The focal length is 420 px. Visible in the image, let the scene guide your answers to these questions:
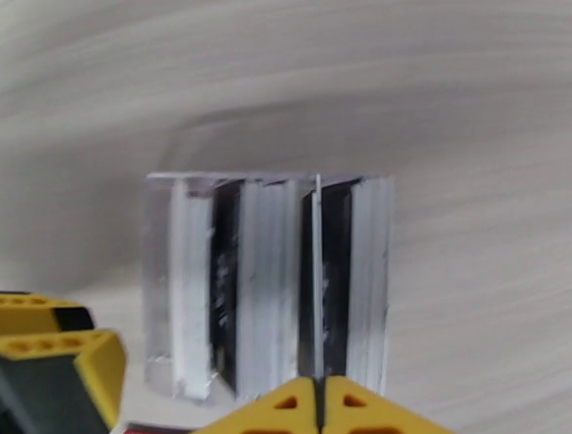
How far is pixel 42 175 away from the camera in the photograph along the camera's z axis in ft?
0.762

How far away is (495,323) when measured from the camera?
0.686ft

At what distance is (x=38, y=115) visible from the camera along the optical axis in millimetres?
235

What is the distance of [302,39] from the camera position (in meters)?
0.223

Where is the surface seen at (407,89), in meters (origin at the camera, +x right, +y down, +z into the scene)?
(0.067, -0.071, 0.218)

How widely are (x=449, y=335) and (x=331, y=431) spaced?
167 millimetres

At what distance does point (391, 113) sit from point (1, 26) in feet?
1.021

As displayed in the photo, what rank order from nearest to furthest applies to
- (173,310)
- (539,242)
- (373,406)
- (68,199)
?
(373,406) → (173,310) → (539,242) → (68,199)

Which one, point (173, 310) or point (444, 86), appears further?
point (444, 86)

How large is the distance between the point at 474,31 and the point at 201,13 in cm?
16.9

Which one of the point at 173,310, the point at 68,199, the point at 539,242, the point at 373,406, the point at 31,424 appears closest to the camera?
the point at 373,406

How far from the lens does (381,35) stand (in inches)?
8.67

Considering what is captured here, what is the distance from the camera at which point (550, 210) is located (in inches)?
8.23

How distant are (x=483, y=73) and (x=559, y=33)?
3.03 inches

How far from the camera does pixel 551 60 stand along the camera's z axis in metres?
0.212

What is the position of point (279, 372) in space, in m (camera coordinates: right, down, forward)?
(-0.004, 0.059, 0.151)

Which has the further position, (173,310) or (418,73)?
(418,73)

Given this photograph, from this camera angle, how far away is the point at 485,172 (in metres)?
0.213

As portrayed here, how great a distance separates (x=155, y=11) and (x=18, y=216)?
0.162 metres

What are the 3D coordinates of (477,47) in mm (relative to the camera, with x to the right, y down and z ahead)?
(115, -102, 216)

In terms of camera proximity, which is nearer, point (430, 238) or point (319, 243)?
point (319, 243)

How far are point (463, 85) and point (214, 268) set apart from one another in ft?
0.559

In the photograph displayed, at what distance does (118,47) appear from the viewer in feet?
0.760
